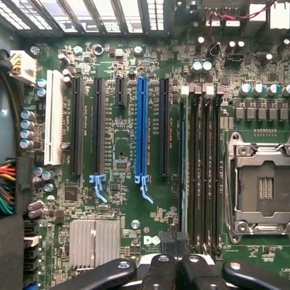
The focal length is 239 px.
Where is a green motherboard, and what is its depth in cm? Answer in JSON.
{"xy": [115, 151], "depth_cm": 22.8}
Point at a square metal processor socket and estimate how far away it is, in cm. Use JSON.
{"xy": [265, 188], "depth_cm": 22.3}
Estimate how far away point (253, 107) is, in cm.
22.8
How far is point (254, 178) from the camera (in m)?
0.22
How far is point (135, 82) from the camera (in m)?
0.23
